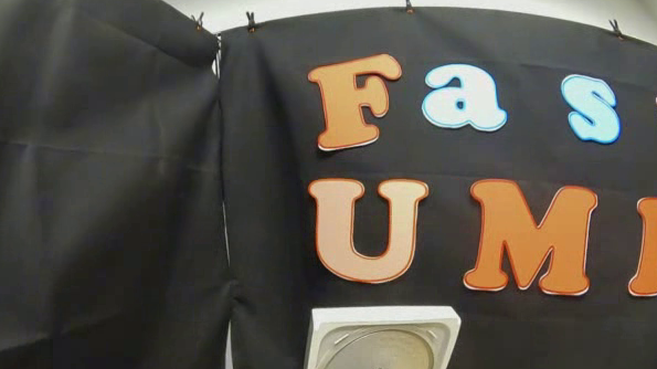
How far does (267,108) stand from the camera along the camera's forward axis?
108.6 centimetres

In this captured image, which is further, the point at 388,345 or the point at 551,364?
the point at 551,364

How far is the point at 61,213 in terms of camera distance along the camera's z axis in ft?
1.763

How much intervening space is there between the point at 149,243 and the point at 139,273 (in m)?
0.087

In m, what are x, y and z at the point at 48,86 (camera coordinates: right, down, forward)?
(-0.547, -0.264, 0.532)

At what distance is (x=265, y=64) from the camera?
3.637 ft

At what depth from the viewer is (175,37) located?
0.944 meters

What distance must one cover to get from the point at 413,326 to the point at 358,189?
526mm

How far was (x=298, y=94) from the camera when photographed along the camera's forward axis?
1039mm

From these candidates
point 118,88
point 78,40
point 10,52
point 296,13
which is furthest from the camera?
point 296,13

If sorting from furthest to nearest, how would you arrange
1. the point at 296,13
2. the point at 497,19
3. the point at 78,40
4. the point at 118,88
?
the point at 296,13, the point at 497,19, the point at 118,88, the point at 78,40

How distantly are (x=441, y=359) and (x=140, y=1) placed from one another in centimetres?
118.5

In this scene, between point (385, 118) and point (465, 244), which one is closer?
point (465, 244)

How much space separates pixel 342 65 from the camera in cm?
101.1

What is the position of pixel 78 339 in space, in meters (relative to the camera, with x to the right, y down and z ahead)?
(-0.493, 0.337, 0.508)

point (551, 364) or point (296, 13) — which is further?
point (296, 13)

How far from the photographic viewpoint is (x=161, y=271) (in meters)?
0.778

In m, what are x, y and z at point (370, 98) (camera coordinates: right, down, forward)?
(0.123, -0.275, 0.969)

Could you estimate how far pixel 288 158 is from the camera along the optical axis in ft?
3.450

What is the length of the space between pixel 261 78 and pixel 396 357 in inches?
38.88

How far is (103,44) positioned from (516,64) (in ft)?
3.527

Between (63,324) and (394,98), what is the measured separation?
3.299ft

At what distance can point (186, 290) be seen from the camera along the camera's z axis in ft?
2.799
